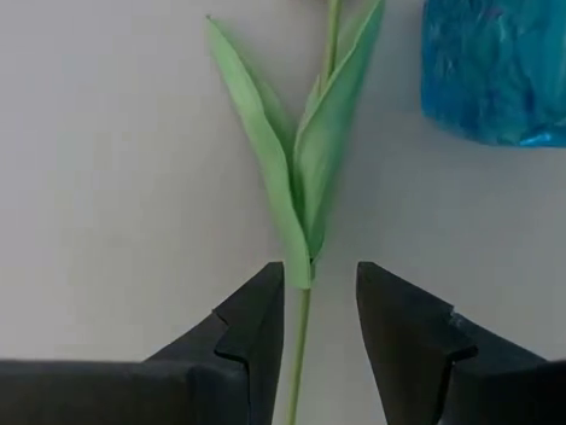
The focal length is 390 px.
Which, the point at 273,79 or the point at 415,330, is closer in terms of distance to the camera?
the point at 415,330

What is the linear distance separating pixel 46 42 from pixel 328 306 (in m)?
0.141

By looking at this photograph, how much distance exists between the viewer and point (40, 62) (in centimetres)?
14.0

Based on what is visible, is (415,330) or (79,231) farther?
(79,231)

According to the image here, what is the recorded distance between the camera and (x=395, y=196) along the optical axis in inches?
5.79

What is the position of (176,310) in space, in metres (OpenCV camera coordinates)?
(-0.041, 0.038, 0.151)

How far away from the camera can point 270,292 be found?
8.3 centimetres

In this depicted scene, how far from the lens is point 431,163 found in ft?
0.476

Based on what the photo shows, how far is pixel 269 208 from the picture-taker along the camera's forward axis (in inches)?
5.75

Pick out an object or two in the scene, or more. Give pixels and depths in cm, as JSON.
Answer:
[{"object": "leaves", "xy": [304, 153], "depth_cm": 12.9}]

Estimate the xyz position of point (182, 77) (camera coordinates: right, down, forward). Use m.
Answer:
(-0.036, -0.048, 0.141)

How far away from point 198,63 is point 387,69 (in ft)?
0.223

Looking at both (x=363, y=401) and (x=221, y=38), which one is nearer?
(x=221, y=38)

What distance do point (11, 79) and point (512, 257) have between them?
0.650ft

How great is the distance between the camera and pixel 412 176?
0.146 metres

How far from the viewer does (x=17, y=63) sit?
140mm

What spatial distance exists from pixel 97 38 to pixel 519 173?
162mm

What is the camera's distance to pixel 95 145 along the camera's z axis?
0.473 ft
